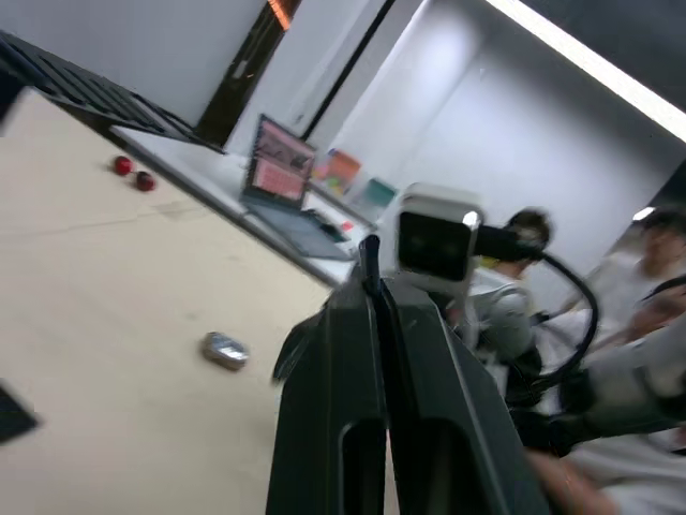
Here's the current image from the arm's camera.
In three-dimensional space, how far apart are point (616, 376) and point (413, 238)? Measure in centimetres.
I'd say 21.2 centimetres.
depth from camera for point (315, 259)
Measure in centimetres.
The depth is 91.6 centimetres.
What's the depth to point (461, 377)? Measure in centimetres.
Somewhere near 6.5 centimetres.
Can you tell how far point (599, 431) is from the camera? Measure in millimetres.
317 millimetres, roughly.
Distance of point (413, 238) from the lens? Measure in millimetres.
It's 235 millimetres away.
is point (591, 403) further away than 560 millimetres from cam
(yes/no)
no
